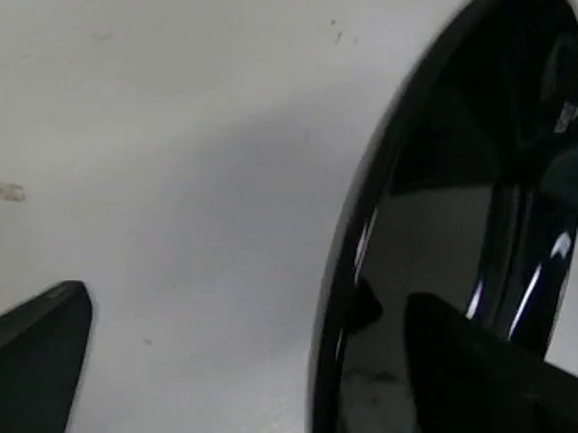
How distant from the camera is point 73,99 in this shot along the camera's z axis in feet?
1.317

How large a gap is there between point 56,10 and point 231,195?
15.8cm

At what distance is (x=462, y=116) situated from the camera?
171mm

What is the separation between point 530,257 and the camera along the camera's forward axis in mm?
223

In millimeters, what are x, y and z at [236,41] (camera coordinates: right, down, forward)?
(-36, -119, 450)

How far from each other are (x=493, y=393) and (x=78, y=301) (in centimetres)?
9.0

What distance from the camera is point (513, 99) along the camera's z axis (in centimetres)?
18.6

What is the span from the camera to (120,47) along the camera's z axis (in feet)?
1.366

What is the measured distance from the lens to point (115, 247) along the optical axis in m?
0.404

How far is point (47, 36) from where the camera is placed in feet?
1.306

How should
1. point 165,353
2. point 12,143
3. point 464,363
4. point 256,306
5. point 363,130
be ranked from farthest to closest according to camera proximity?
point 363,130 → point 256,306 → point 165,353 → point 12,143 → point 464,363

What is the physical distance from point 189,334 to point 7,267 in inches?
4.62

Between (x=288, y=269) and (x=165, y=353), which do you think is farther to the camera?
(x=288, y=269)

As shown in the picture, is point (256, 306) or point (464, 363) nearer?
point (464, 363)

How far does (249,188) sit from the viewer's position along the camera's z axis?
1.461 feet

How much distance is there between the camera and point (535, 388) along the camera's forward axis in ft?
0.286

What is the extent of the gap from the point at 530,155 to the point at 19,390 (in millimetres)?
165

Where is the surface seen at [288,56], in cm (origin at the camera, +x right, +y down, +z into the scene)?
(-0.1, -11.3, 46.6)

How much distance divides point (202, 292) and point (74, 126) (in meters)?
0.131

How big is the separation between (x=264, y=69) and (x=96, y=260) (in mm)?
173

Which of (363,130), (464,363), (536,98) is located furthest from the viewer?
(363,130)

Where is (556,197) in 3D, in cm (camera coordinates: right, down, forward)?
(8.7, -0.6, 21.7)

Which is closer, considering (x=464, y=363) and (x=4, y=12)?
(x=464, y=363)
